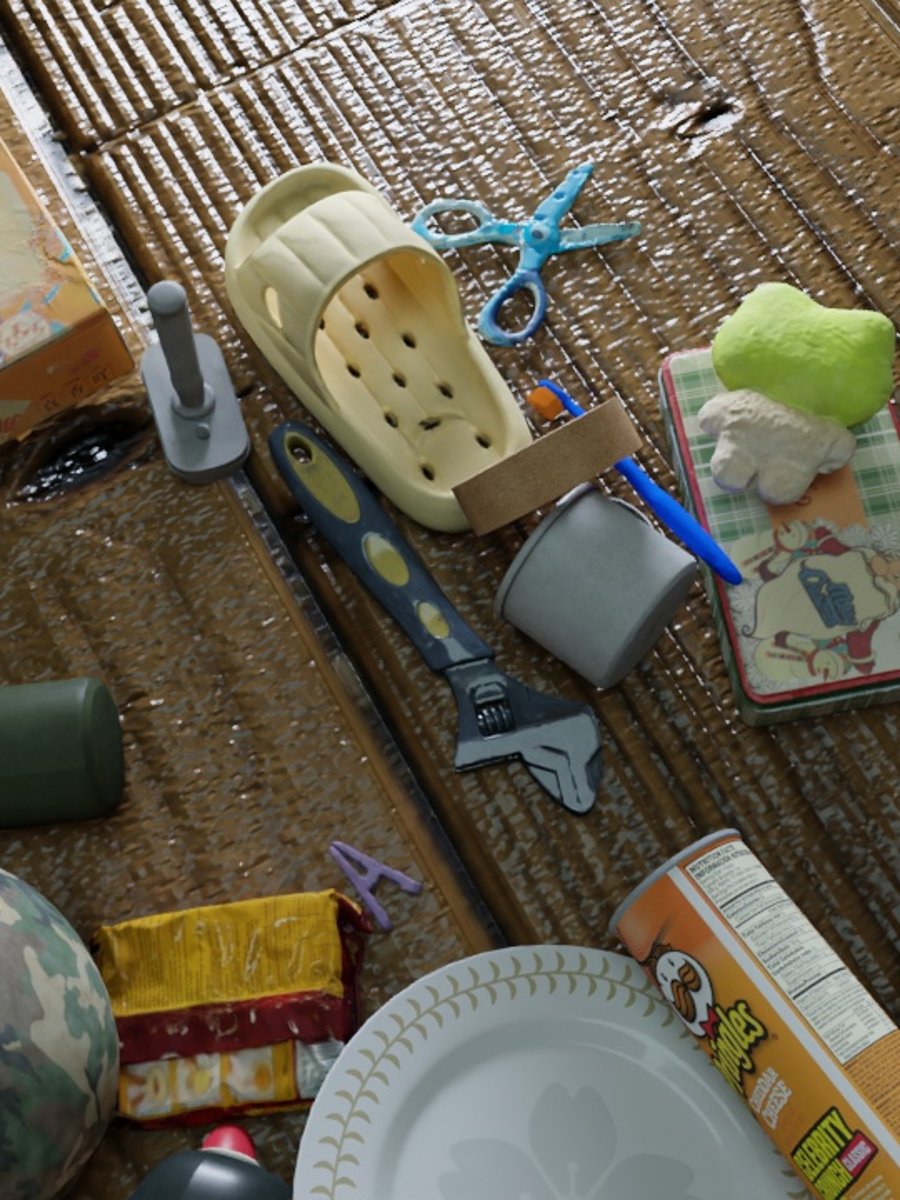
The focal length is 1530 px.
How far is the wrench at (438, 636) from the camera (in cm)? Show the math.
Edge pixels: (268, 447), (597, 788)
Real size across the view: about 24.8 cm
Apparent size = sqrt((597 - 268)^2 + (788 - 447)^2) = 474 px
Distance = focal length * real size / apparent size = 1530 * 24.8 / 474 = 80.1 cm
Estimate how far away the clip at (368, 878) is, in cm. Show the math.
Edge pixels: (332, 841), (389, 930)
Real size across the view: about 5.2 cm
Apparent size = sqrt((389 - 332)^2 + (930 - 841)^2) = 106 px
Distance = focal length * real size / apparent size = 1530 * 5.2 / 106 = 75.1 cm
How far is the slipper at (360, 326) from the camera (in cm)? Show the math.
Edge pixels: (257, 193), (488, 468)
Real size across the view: about 19.7 cm
Apparent size = sqrt((488 - 257)^2 + (468 - 193)^2) = 359 px
Distance = focal length * real size / apparent size = 1530 * 19.7 / 359 = 84.0 cm
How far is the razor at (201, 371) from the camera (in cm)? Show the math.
Edge pixels: (156, 283), (216, 480)
Real size across the view: about 11.0 cm
Apparent size = sqrt((216 - 156)^2 + (480 - 283)^2) = 206 px
Distance = focal length * real size / apparent size = 1530 * 11.0 / 206 = 81.7 cm
